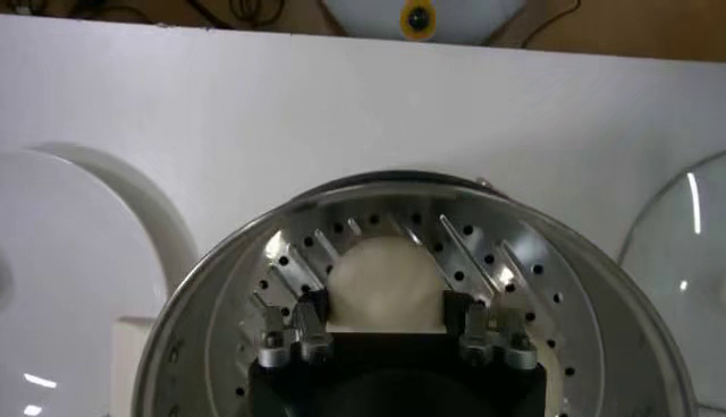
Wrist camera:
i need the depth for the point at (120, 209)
about 40.2 centimetres

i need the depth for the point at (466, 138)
about 38.1 centimetres

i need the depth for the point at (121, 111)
about 39.0 centimetres

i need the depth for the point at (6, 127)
about 39.8 centimetres

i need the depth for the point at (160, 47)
about 37.9 centimetres

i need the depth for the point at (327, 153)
about 38.7 centimetres

